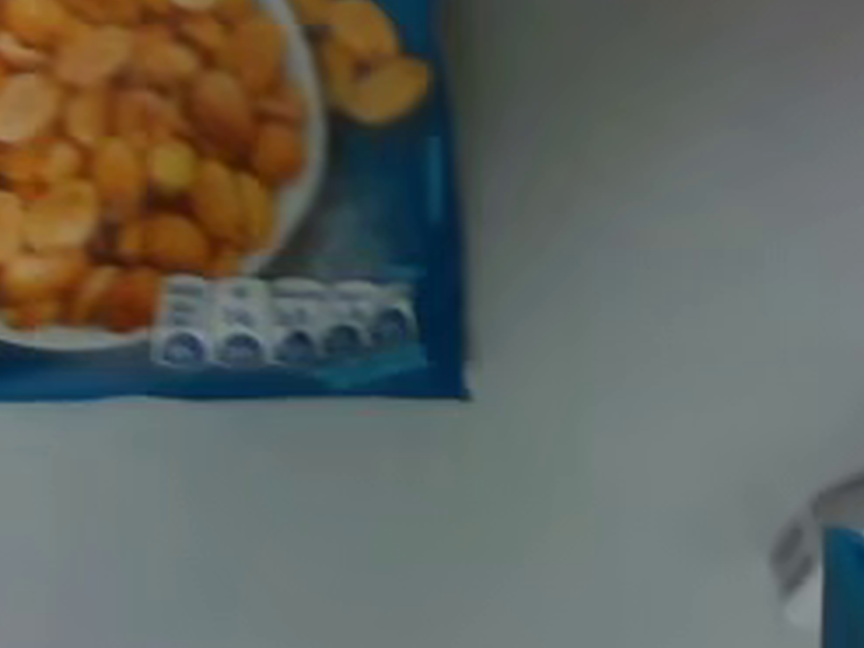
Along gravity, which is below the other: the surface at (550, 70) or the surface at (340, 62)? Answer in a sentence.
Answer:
The surface at (550, 70) is lower.
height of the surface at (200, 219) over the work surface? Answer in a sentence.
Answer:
Its height is 2.5cm.
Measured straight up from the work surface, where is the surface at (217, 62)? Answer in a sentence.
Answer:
It's 3.0cm up.
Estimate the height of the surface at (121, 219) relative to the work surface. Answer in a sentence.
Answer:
It's 2.4cm up.
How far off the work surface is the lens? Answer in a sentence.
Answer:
The camera is at 35.8cm.
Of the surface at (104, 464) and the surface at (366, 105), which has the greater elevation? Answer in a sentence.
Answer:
The surface at (366, 105) is higher.
